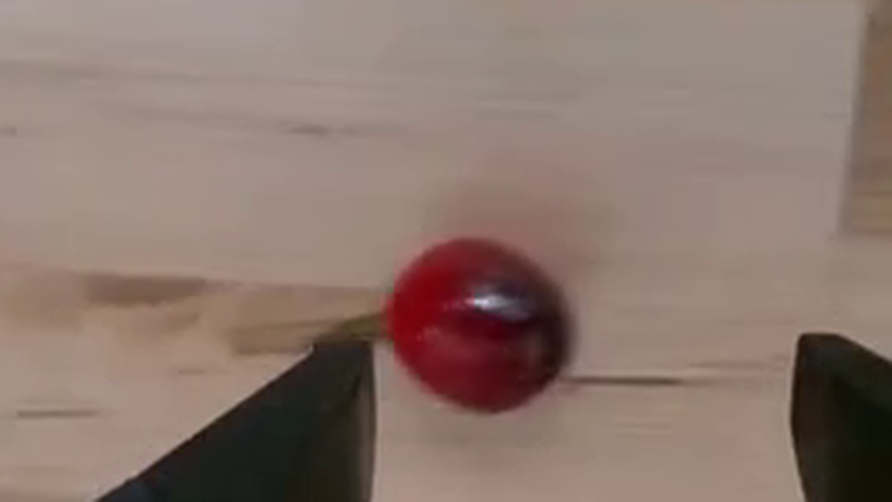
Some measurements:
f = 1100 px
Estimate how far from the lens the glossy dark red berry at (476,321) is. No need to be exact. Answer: Around 14 cm.
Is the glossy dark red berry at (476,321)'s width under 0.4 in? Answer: no
